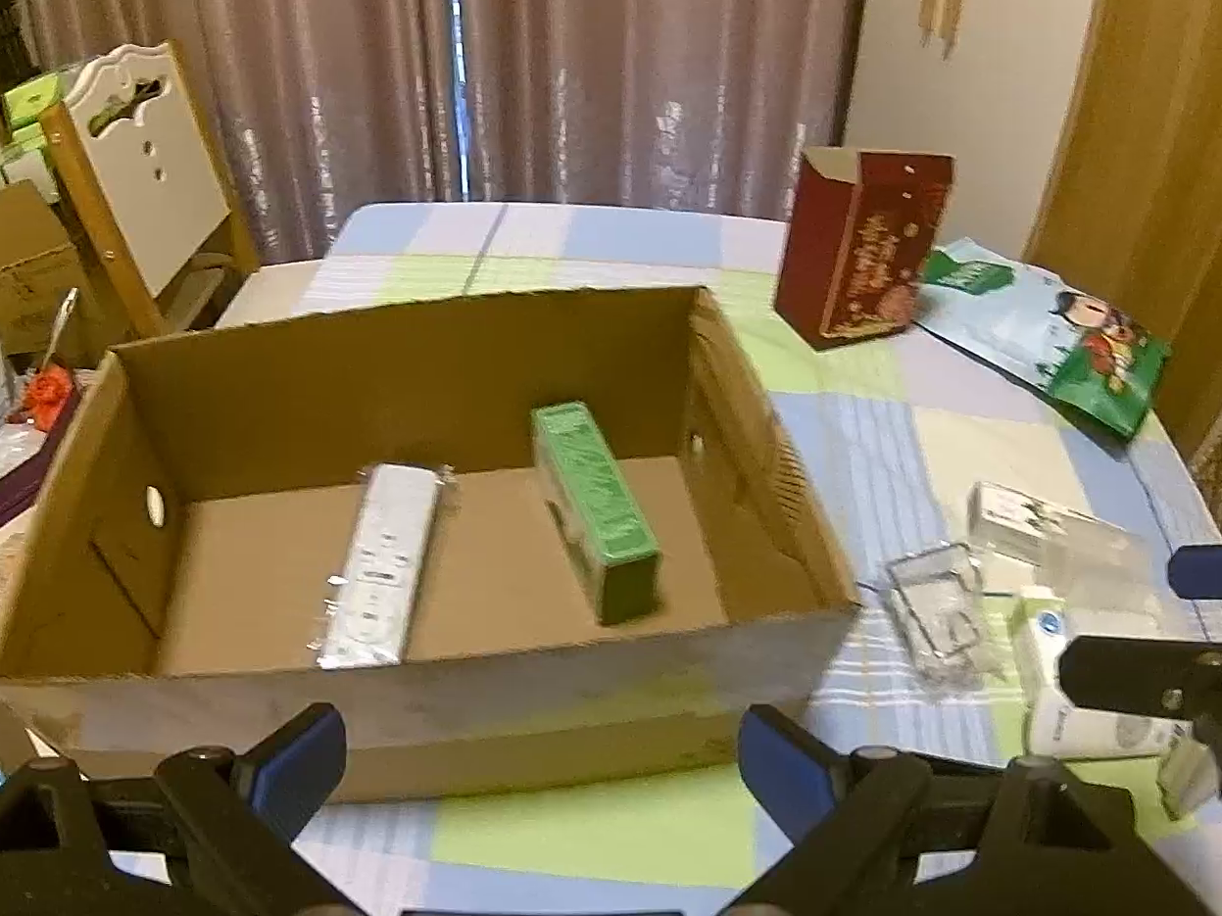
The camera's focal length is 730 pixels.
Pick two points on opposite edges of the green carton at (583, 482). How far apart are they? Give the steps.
Actual span ≈ 13.0 cm
Edges: (550, 405), (643, 618)
Span in the image = √((643 - 550)² + (618 - 405)²) = 232 px
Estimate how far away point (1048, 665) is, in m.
0.33
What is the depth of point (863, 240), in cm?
46.5
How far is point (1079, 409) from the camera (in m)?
0.47
